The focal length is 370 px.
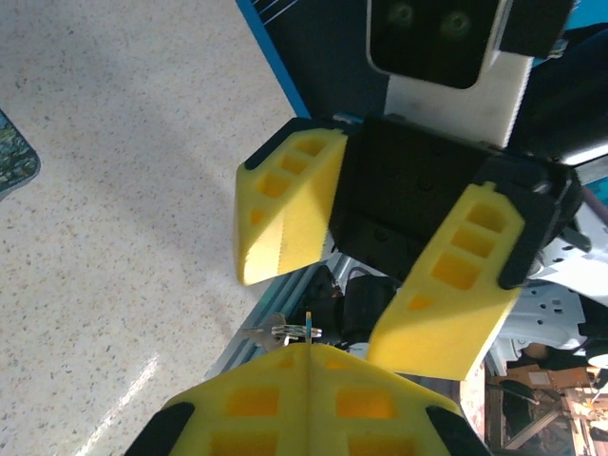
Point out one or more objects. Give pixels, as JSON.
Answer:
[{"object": "key", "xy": [309, 324]}]

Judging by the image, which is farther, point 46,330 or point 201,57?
point 201,57

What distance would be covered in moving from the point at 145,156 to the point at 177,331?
18.8 cm

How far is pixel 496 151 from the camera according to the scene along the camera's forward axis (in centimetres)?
13.3

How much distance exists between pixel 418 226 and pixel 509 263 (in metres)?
0.06

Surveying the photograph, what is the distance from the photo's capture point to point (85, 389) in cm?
30.1

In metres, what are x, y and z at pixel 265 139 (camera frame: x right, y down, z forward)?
(-0.059, -0.136, 0.571)

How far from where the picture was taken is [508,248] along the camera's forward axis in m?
0.10

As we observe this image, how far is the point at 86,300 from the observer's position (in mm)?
317

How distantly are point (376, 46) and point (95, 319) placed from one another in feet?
1.03

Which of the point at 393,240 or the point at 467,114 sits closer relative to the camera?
the point at 467,114

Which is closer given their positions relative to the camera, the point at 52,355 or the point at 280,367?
the point at 280,367

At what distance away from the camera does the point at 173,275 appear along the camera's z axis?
389mm

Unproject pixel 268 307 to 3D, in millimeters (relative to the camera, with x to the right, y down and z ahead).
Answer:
(-47, 106, 493)

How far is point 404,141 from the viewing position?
0.14 meters

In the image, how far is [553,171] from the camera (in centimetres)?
13.4

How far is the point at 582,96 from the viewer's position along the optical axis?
0.17 meters

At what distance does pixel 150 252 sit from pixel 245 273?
297mm
